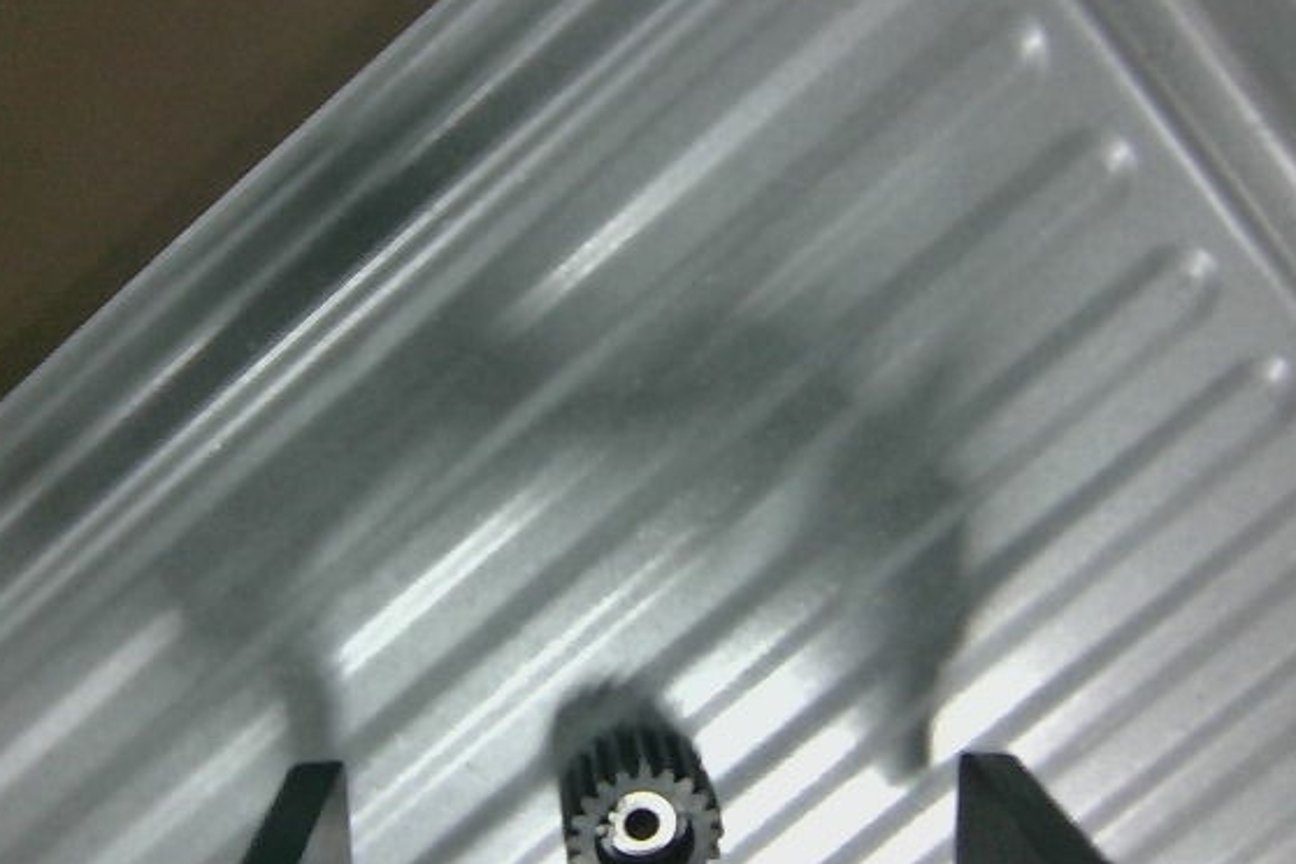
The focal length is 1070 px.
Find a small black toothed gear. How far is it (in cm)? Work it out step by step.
Location: (642, 818)
Opposite edges: (567, 849), (708, 784)
Apparent size = √((708 - 567)² + (849 - 784)²) = 155 px
Actual size ≈ 2.1 cm
Distance from the camera = focal length × actual size / apparent size = 1070 × 2.1 / 155 = 14.5 cm
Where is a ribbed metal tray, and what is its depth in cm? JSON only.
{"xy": [765, 326], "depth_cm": 14.3}
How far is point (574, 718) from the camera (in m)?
0.150
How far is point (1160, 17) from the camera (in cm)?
13.7
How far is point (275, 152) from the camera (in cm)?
13.8
